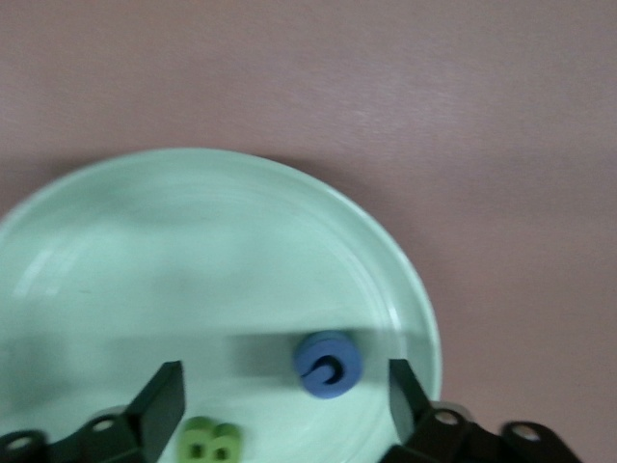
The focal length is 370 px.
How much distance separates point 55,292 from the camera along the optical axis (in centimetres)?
16.0

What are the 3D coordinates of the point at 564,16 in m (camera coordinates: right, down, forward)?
(0.105, -0.089, 0.153)

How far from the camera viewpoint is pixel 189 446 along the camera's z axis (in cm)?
17.5

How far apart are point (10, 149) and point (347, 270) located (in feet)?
0.486

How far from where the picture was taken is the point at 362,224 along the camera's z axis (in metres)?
0.150

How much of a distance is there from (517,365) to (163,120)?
0.203 meters

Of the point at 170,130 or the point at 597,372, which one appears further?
the point at 597,372

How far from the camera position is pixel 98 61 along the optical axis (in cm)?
14.7

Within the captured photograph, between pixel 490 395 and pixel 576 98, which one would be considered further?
pixel 490 395

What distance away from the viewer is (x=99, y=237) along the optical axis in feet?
0.511

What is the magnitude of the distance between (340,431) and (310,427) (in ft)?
0.047

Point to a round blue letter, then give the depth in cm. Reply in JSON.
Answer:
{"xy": [327, 364], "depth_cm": 17.0}

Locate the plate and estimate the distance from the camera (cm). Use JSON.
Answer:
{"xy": [145, 251], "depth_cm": 15.9}

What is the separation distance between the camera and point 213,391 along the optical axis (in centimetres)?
17.5

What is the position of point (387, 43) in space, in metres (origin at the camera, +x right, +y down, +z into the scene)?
(0.031, -0.077, 0.151)

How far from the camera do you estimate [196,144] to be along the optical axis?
0.156m

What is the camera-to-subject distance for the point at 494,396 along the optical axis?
190 millimetres

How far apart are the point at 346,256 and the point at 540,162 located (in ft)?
0.319

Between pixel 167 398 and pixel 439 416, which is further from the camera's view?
pixel 167 398
